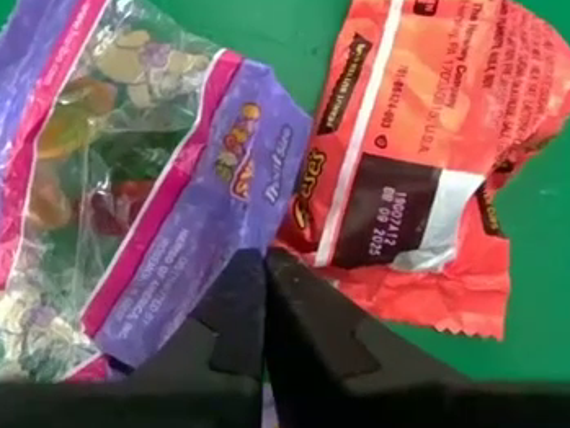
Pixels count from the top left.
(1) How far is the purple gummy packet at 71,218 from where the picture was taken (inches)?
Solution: 4.3 in.
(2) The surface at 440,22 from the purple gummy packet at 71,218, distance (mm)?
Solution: 86 mm.
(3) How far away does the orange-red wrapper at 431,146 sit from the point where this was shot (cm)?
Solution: 10.5 cm.
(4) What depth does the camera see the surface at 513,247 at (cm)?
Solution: 12.6 cm.
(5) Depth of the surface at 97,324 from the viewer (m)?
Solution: 0.112 m.
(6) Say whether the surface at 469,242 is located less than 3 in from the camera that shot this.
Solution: No.
